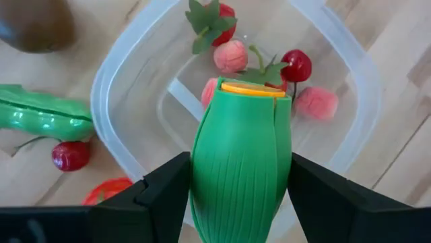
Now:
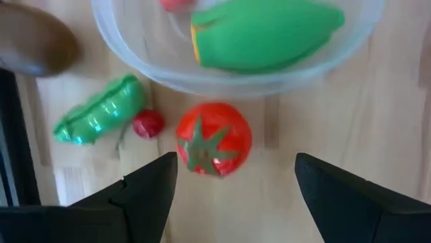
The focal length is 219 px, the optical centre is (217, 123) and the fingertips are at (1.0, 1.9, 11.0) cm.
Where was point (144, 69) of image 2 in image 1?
[106, 130]
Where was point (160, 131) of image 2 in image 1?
[77, 168]
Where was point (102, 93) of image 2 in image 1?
[53, 107]
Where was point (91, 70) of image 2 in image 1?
[65, 67]
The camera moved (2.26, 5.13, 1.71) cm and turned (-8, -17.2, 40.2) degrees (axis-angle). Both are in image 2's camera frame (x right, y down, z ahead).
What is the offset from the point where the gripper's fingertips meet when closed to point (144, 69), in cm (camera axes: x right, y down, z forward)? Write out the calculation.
Match in image 1: (106, 130)
Lens distortion: small
With the camera's turn undone = (106, 130) rotated by (8, 17.2, -40.2) degrees = (193, 144)
Disparity in y = 144 - 69 = 75 px
Pixels from centre = 144 - 123 = 21 px
Depth = (focal length × move down - pixels from centre × move ahead) / disparity = (219 × 5.13 - 21 × 1.71) / 75 = (1123.47 - 35.91) / 75 = 1087.56 / 75 = 14.5 cm
Right of the camera = (x - centre x) × depth / focal length = (144 - 217) × 14.5 / 219 = -4.8 cm
Down from the camera = (y - centre y) × depth / focal length = (69 - 123) × 14.5 / 219 = -3.6 cm
Offset = (right, down, depth) - fingertips = (-4.8, -3.6, 14.5) - (1.0, 1.9, 11.0) = (-5.8, -5.5, 3.5) cm
Would closing now pinch that exact spot? no
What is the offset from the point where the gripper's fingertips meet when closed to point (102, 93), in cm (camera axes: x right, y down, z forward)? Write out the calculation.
Match in image 1: (53, 107)
Lens distortion: small
With the camera's turn undone = (53, 107) rotated by (8, 17.2, -40.2) degrees = (150, 156)
Disparity in y = 156 - 93 = 63 px
Pixels from centre = 156 - 123 = 33 px
Depth = (focal length × move down - pixels from centre × move ahead) / disparity = (219 × 5.13 - 33 × 1.71) / 63 = (1123.47 - 56.43) / 63 = 1067.04 / 63 = 16.9 cm
Right of the camera = (x - centre x) × depth / focal length = (102 - 217) × 16.9 / 219 = -8.9 cm
Down from the camera = (y - centre y) × depth / focal length = (93 - 123) × 16.9 / 219 = -2.3 cm
Offset = (right, down, depth) - fingertips = (-8.9, -2.3, 16.9) - (1.0, 1.9, 11.0) = (-9.9, -4.2, 5.9) cm
Would closing now pinch that exact spot? no
